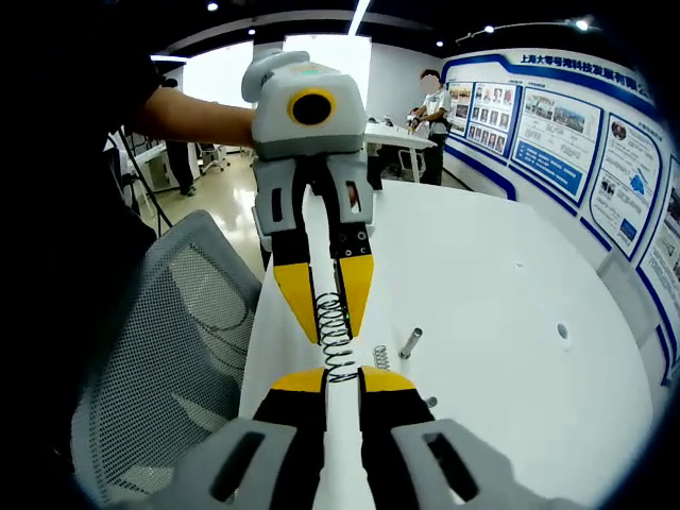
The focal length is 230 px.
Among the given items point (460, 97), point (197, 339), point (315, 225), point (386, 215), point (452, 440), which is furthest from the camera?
point (460, 97)

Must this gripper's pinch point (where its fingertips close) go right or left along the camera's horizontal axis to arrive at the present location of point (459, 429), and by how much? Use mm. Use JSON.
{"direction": "right", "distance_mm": 30}

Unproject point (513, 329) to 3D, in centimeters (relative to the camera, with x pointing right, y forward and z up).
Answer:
(30.5, 30.6, -12.0)

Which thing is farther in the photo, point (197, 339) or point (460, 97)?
point (460, 97)

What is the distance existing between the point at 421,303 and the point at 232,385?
1.063 feet

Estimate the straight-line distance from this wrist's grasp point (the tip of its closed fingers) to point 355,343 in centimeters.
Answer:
17.4

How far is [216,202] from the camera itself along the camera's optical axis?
2370 mm

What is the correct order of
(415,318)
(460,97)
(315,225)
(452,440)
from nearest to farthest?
(452,440) < (415,318) < (315,225) < (460,97)

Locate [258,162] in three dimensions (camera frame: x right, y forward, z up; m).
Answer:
(-0.064, 0.147, 0.076)

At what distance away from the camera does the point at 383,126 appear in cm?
262.3

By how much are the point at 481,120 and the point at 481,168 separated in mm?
791

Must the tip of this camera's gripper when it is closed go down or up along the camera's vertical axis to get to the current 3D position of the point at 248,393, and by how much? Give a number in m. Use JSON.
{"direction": "down", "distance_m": 0.098}

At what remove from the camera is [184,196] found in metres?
2.574

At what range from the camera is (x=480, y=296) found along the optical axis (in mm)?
367

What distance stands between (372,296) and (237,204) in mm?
2441

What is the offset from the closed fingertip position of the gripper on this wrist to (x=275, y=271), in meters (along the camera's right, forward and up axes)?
(-0.045, 0.003, 0.057)

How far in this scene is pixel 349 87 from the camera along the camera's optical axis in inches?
3.99

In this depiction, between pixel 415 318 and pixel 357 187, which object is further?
pixel 415 318

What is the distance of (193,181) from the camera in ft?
9.907

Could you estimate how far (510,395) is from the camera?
0.216m

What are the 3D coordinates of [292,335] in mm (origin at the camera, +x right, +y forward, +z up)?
(-72, 296, -100)

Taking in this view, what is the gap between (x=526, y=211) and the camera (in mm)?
772

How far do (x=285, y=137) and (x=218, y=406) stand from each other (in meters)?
0.321

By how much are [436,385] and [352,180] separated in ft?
0.863

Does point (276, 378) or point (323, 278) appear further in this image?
point (323, 278)

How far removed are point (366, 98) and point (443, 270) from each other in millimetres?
4565

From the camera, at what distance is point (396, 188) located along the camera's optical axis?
736 mm
